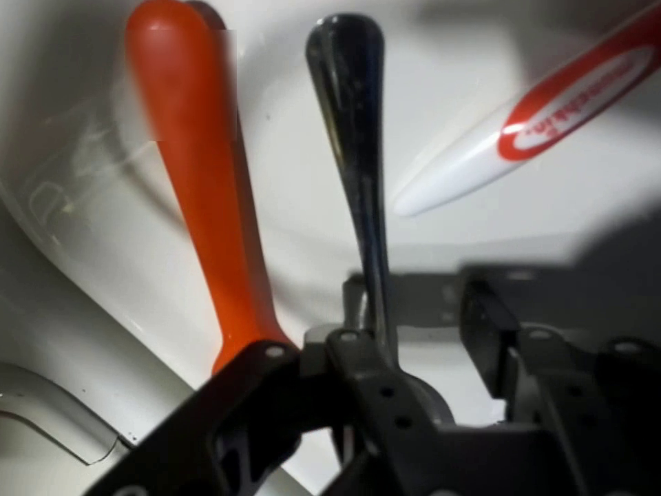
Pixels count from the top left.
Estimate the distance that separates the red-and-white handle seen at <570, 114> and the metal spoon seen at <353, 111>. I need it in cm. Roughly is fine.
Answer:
~5 centimeters
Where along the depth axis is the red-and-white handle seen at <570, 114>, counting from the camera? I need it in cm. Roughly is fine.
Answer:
~13 centimeters
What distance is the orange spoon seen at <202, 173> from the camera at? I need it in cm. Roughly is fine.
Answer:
~15 centimeters
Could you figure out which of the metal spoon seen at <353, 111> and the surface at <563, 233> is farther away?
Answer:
the surface at <563, 233>
